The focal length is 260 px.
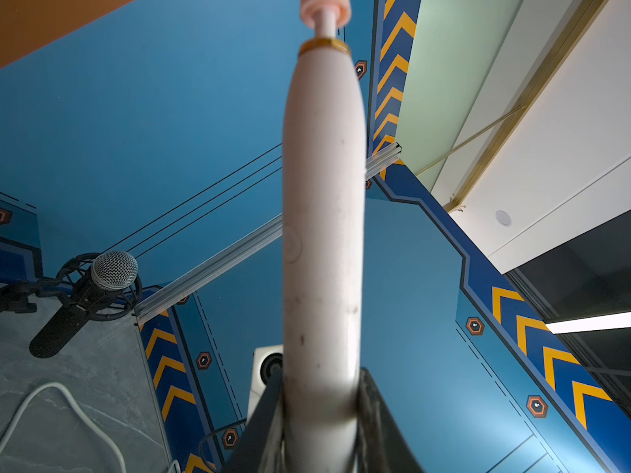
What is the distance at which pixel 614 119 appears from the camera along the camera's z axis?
1123mm

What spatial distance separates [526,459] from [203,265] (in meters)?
0.91

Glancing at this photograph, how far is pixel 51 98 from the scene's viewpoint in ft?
1.15

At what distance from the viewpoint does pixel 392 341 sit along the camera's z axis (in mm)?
687

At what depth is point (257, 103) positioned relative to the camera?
507mm

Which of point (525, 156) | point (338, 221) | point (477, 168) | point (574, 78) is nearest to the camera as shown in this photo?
point (338, 221)

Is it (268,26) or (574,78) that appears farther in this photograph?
(574,78)

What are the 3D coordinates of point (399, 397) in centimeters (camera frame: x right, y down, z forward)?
(20.3, 36.2, 64.0)

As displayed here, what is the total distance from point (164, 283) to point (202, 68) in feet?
1.99

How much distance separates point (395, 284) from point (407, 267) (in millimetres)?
60

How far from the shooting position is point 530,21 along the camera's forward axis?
97.4 centimetres

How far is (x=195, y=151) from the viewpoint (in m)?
0.52

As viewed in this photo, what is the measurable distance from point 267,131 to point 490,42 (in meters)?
0.90

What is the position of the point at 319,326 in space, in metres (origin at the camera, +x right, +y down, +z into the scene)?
(0.001, 0.023, 0.071)

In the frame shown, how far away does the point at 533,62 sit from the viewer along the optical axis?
4.015 feet

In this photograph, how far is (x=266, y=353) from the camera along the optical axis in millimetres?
197

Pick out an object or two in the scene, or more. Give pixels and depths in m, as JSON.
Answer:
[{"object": "microphone", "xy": [114, 270], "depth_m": 0.357}]

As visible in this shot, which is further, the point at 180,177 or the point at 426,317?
the point at 426,317
